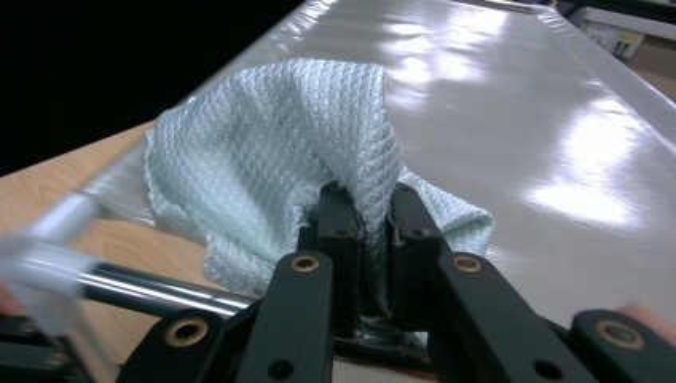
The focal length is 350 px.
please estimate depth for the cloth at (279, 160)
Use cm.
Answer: Roughly 10.0 centimeters.
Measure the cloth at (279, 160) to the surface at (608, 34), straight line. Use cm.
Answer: Roughly 158.2 centimeters.
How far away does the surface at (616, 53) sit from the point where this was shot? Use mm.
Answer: Roughly 1228 millimeters.
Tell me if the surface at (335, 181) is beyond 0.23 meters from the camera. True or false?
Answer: False.
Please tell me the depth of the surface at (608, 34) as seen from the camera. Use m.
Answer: Roughly 1.218 meters.
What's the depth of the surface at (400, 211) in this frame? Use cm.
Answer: Roughly 8.3 centimeters.
